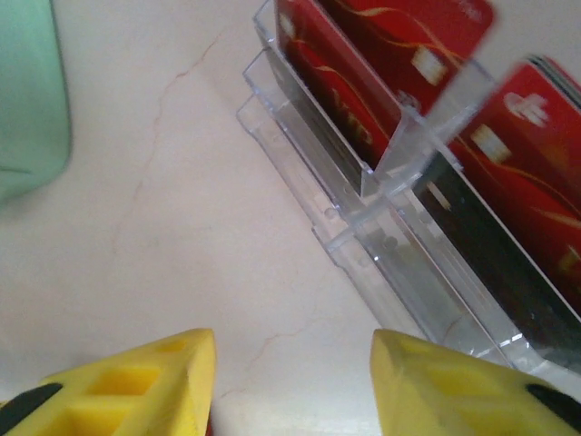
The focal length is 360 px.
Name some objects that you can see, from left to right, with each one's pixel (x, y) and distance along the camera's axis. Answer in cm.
- green plastic container: [35, 132]; 30.6 cm
- red card: [361, 106]; 14.2 cm
- clear plastic card holder: [374, 225]; 21.5 cm
- red card: [417, 48]; 11.5 cm

